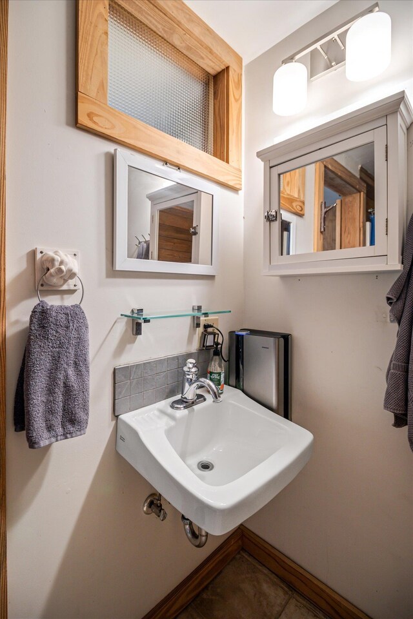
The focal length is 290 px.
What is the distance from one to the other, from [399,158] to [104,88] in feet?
3.00

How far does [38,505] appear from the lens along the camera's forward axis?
0.81m

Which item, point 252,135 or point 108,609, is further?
point 252,135

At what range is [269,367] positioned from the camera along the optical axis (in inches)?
47.3

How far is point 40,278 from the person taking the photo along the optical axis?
0.79 metres

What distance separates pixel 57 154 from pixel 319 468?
147cm

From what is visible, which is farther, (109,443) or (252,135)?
(252,135)

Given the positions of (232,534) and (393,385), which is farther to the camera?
(232,534)

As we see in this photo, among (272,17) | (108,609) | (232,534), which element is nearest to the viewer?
(108,609)

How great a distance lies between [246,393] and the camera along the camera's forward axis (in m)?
1.29

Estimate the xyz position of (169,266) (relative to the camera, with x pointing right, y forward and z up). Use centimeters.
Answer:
(-14, 109, 16)

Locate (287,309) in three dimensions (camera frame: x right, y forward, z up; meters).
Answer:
(0.36, 1.27, 0.00)

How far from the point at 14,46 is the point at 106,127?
0.27 meters

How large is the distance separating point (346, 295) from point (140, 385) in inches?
32.8

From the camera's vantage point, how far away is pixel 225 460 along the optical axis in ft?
3.52

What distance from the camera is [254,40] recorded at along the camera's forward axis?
1294 mm

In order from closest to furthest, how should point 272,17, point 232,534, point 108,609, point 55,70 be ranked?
point 55,70 → point 108,609 → point 272,17 → point 232,534

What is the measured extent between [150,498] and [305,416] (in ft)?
2.28

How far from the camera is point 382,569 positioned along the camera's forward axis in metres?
1.03

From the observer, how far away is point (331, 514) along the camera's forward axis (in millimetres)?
1155

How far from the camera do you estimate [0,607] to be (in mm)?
737

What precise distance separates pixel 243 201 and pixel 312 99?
48 cm

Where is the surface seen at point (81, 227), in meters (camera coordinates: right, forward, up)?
(-0.38, 0.87, 0.25)
